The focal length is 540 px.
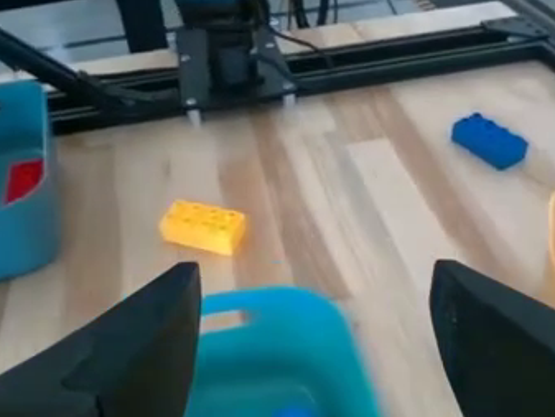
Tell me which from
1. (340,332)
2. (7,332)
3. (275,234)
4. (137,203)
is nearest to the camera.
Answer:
(340,332)

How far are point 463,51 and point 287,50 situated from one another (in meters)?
0.214

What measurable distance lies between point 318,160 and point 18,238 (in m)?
0.276

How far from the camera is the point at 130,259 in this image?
436 millimetres

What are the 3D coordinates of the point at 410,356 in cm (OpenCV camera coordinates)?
(8.8, 9.8, 35.6)

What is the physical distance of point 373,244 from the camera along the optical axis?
1.418 feet

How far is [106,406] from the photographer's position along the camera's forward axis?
0.060m

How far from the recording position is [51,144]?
1.510ft

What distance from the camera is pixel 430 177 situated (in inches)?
19.33

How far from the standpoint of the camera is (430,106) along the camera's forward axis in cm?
58.0

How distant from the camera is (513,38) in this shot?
25.61 inches

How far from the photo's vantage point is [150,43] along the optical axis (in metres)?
0.978

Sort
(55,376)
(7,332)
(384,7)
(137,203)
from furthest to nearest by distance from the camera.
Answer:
(384,7)
(137,203)
(7,332)
(55,376)

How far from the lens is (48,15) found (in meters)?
2.982

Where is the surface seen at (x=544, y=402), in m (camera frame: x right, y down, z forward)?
(0.034, 0.025, 0.069)

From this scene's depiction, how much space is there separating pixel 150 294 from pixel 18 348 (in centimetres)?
34.5

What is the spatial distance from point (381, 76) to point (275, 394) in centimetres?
41.1

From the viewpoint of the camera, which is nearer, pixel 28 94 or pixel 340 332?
pixel 340 332

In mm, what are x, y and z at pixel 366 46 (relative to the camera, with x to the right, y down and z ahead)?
(110, -201, 657)

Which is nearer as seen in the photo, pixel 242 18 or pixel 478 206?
pixel 478 206

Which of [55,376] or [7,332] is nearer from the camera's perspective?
[55,376]

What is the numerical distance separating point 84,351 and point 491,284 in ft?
0.222

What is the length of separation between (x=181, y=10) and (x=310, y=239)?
26.2 centimetres
